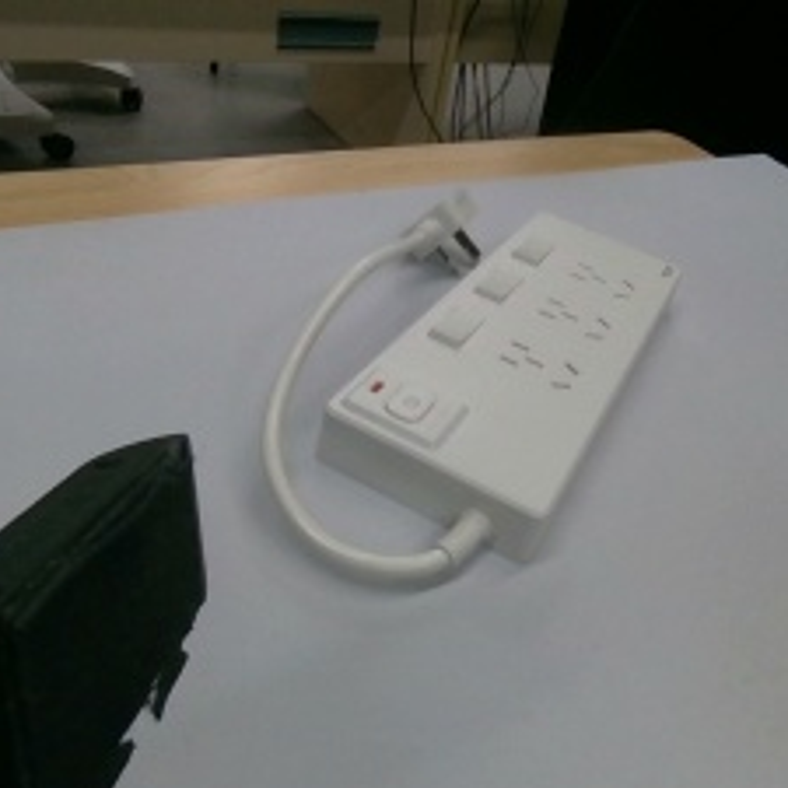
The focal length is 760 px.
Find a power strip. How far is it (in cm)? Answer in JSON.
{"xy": [464, 422], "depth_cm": 27.3}
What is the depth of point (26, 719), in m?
0.060
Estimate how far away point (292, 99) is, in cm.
224.3
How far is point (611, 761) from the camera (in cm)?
21.4
